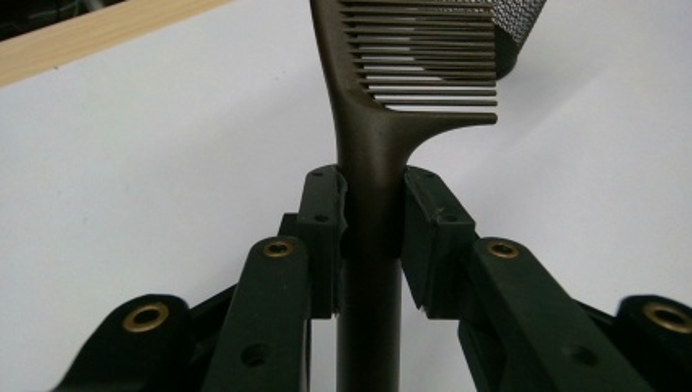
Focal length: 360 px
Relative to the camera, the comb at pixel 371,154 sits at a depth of 4 inches.
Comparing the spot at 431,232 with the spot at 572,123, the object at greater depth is the spot at 572,123.
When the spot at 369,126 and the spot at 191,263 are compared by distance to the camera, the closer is the spot at 369,126.
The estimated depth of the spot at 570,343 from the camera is 2 inches.
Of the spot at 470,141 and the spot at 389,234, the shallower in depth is the spot at 389,234.
